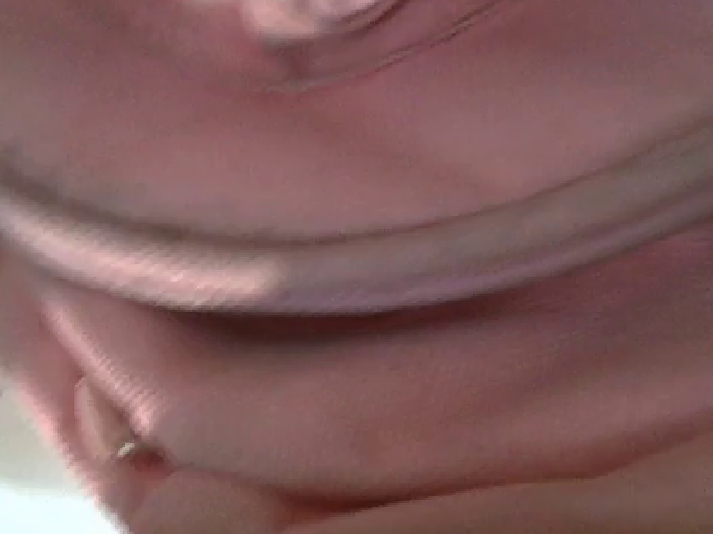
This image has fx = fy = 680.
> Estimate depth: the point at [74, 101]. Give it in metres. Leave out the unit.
0.085
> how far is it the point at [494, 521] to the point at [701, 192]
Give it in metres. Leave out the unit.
0.039
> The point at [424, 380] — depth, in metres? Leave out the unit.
0.070
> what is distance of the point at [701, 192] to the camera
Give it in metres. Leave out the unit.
0.067
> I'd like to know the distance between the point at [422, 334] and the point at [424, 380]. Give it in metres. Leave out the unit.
0.005
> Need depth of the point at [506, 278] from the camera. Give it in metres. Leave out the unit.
0.070
